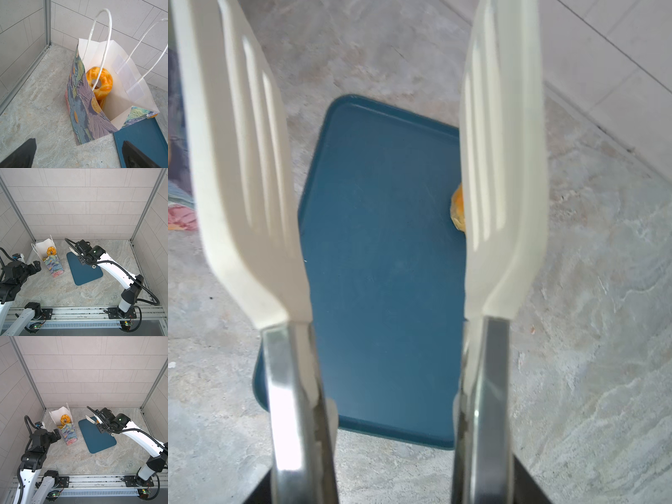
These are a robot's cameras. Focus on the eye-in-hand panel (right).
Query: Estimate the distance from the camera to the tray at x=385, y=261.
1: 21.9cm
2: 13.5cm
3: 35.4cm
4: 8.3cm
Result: 3
